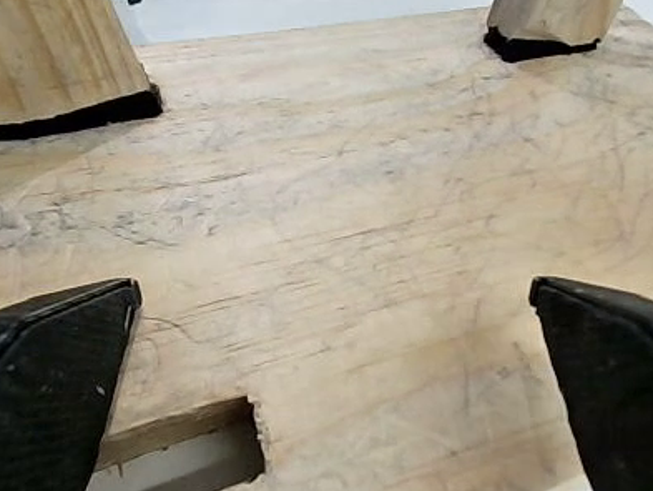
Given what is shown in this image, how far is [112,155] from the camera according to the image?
0.423ft

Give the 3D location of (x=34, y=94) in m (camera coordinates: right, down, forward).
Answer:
(-0.070, -0.036, 0.125)

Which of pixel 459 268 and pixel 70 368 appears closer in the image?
pixel 70 368

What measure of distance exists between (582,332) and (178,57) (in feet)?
0.443

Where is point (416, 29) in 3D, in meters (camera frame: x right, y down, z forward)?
(0.031, -0.075, 0.177)

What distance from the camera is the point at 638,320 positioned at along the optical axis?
6.7 cm

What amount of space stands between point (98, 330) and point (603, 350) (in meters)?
0.080

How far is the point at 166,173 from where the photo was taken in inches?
4.99

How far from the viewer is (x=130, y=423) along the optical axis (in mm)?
88

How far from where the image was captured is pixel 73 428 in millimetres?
76

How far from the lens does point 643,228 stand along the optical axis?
127mm

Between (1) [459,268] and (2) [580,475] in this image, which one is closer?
(2) [580,475]

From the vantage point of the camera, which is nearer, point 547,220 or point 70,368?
point 70,368

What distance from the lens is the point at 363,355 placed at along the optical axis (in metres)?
0.099

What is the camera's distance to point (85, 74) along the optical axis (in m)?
0.127

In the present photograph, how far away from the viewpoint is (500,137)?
0.476ft

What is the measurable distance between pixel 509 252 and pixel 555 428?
4.2 cm

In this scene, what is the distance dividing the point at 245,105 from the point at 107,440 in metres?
0.094

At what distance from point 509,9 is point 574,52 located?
0.097 feet

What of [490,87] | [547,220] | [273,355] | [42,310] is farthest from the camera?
[490,87]

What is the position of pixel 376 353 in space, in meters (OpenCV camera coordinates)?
(0.010, 0.022, 0.100)

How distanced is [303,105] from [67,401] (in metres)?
0.100

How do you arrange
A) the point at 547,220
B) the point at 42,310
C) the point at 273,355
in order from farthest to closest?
the point at 547,220, the point at 273,355, the point at 42,310
